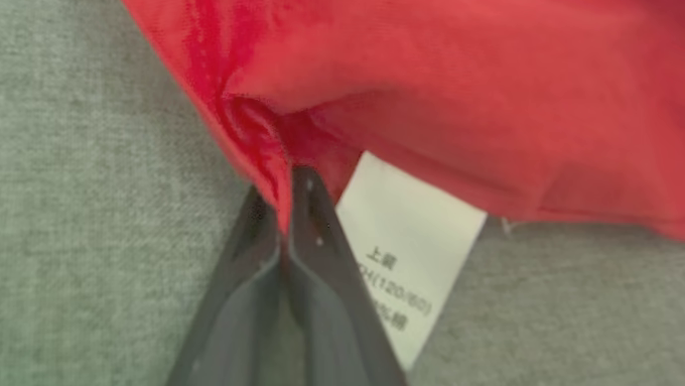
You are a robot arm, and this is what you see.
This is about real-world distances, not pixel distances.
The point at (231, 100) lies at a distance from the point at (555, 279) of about 3 in.
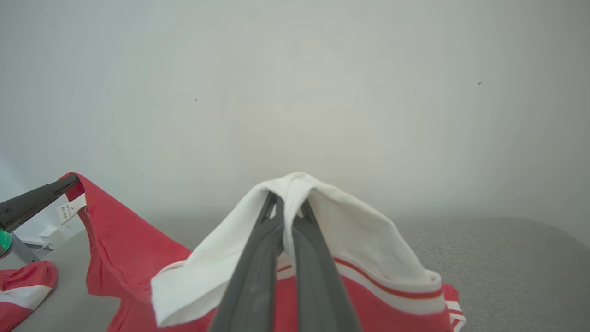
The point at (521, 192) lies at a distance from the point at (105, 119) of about 40 in.
